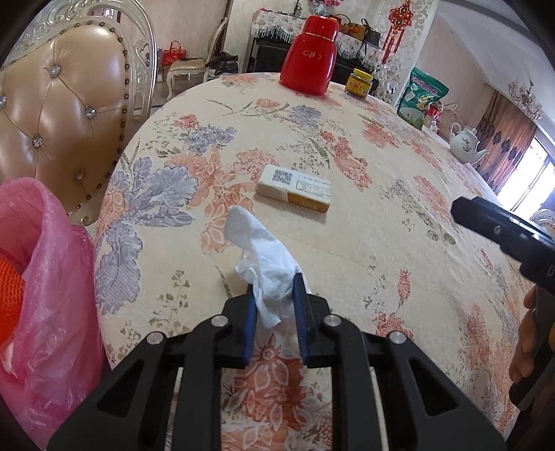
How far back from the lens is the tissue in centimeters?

11.6cm

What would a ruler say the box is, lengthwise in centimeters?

6.5cm

